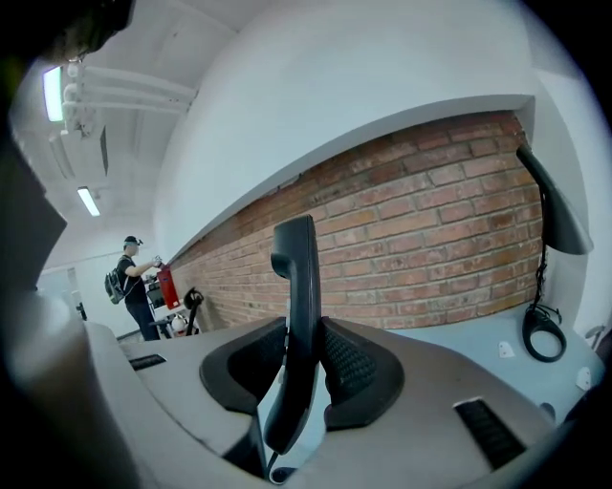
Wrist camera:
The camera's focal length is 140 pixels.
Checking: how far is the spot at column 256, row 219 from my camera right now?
72.3 centimetres
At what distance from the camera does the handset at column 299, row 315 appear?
9.4 centimetres
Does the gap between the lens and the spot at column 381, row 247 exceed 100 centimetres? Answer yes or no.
no
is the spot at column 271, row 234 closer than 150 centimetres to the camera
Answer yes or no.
yes
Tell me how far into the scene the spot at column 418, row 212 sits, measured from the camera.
36.8 centimetres
